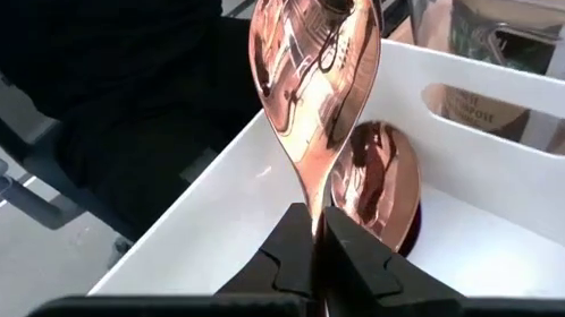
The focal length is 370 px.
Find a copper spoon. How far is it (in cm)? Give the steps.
Position in the image: (313, 27)
Edge pixels: (259, 93), (368, 93)
Size in the image = 368 - 259 = 109 px
Actual size ≈ 3.2 cm
Distance from the camera = focal length * actual size / size in the image = 370 * 3.2 / 109 = 10.9 cm
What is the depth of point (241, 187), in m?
0.13
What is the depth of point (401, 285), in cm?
6.1
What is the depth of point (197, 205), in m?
0.12
